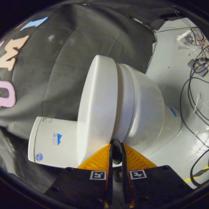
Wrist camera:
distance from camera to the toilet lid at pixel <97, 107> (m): 0.123
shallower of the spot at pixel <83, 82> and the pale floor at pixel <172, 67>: pale floor at pixel <172, 67>
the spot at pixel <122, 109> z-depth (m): 0.139
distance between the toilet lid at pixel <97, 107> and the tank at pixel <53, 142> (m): 0.427
